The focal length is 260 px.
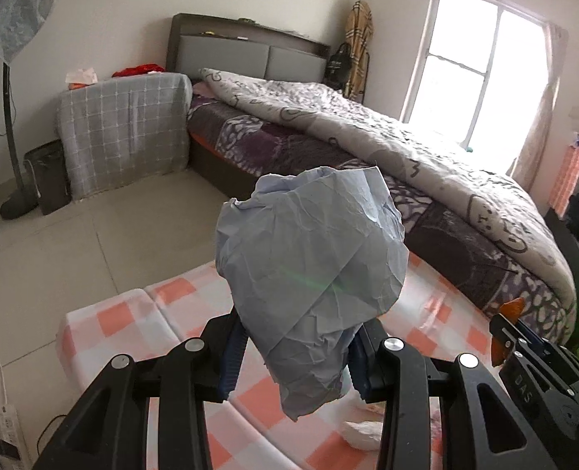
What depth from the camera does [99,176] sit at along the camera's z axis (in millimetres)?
924

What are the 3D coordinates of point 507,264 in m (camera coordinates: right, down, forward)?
(0.510, 0.069, 0.439)

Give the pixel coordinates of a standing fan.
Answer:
(18, 13)

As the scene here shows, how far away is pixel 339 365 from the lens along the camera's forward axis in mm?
83

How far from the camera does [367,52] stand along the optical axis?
2.098 m

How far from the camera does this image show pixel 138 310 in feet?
1.050

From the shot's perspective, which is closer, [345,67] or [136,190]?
[136,190]

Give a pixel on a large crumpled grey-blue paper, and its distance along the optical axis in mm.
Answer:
(311, 258), 82 mm

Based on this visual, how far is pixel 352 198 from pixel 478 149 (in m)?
2.669

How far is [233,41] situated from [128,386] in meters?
1.849

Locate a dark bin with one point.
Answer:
(48, 175)

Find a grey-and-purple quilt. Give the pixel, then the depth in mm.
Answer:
[383, 141], 715 mm

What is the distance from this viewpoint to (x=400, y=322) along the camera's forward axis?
15.15 inches

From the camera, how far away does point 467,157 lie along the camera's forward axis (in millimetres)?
1228

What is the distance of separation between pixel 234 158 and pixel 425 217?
0.701 metres

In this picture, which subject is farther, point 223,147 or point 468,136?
point 468,136

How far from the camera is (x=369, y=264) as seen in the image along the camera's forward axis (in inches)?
3.19

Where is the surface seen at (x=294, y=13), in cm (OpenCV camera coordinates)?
(2.8, -183.5, 153.6)

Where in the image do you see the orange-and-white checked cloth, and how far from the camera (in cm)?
(132, 324), 30.0 cm

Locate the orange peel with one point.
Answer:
[512, 307]

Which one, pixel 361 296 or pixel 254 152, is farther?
pixel 254 152

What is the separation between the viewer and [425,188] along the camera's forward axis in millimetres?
611

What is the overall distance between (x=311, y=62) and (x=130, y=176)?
1760 millimetres
